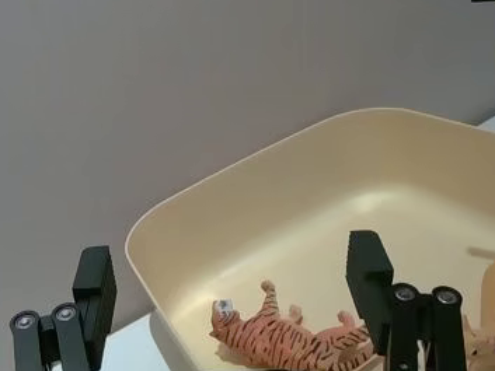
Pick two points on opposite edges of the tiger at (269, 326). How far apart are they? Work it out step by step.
True size ≈ 9.6 cm
Opposite edges: (212, 304), (362, 364)
Apparent size = √((362 − 212)² + (364 − 304)²) = 162 px
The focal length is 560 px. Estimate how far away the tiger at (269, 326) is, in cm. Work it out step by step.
Depth = focal length × true size ÷ apparent size = 560 × 9.6 ÷ 162 = 33.2 cm
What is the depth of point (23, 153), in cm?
35.7
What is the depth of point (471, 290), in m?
0.36
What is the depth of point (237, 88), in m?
0.42
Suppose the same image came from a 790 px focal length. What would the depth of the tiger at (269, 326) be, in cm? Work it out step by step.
Depth = focal length × true size ÷ apparent size = 790 × 9.6 ÷ 162 = 46.8 cm
